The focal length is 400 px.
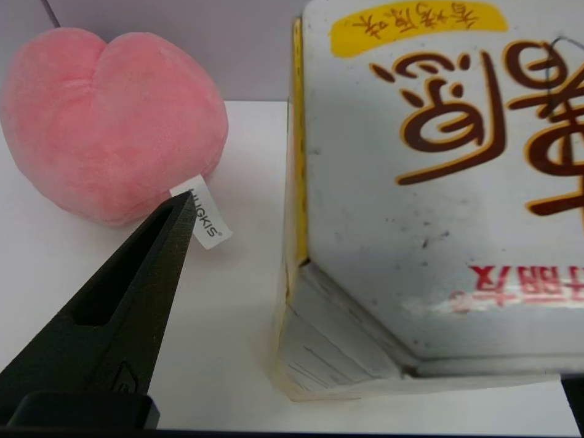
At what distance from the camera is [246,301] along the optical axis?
254 millimetres

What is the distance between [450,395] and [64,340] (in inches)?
8.96

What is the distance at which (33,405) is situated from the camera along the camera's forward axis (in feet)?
0.192

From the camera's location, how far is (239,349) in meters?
0.240

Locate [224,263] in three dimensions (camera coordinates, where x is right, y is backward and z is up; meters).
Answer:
(-0.044, -0.265, -0.029)

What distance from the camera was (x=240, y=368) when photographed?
235 millimetres

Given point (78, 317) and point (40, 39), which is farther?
point (40, 39)

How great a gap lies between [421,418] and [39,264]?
0.825 feet

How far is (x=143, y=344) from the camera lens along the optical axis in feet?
0.278

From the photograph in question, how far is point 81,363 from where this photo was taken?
0.219ft

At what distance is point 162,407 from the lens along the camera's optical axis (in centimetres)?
22.4

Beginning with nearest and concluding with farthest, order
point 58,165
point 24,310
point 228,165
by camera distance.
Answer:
point 58,165 → point 24,310 → point 228,165

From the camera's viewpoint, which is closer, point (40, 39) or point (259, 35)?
point (40, 39)

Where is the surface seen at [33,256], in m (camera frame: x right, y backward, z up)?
(-0.164, -0.260, -0.024)

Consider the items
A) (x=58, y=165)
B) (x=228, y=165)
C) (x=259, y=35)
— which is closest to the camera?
(x=58, y=165)

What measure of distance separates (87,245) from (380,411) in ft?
0.691

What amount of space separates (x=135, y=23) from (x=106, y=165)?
0.356ft

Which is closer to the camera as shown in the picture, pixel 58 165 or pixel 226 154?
pixel 58 165

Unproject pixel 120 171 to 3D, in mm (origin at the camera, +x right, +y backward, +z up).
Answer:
(-91, -217, 25)

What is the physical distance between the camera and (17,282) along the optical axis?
25.2 cm

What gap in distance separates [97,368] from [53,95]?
0.196 m

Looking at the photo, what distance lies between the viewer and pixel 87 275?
25.7 cm

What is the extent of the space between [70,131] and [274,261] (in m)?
0.138
